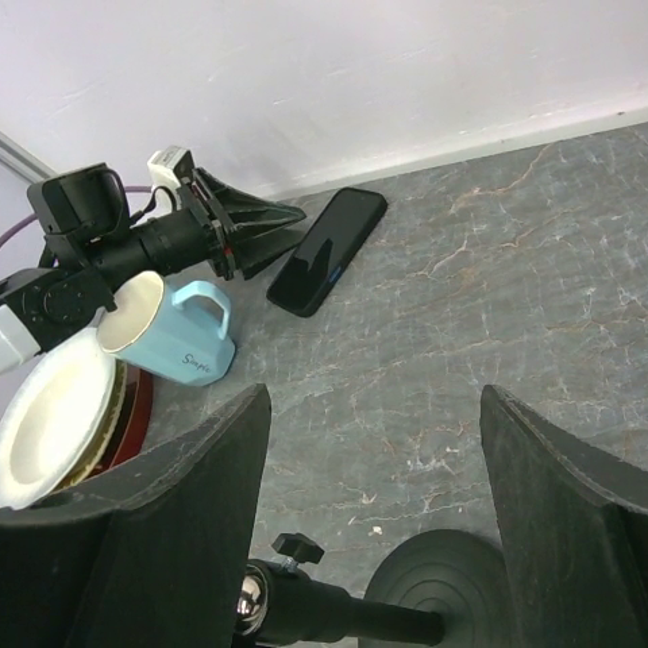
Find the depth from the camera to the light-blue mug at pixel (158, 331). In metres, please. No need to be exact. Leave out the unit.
0.46

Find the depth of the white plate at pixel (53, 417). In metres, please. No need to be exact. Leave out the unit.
0.59

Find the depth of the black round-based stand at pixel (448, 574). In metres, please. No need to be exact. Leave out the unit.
0.31

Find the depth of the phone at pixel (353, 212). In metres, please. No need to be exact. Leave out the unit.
0.55

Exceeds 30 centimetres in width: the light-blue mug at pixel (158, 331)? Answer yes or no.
No

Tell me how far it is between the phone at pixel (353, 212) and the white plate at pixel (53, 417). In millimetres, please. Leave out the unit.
407

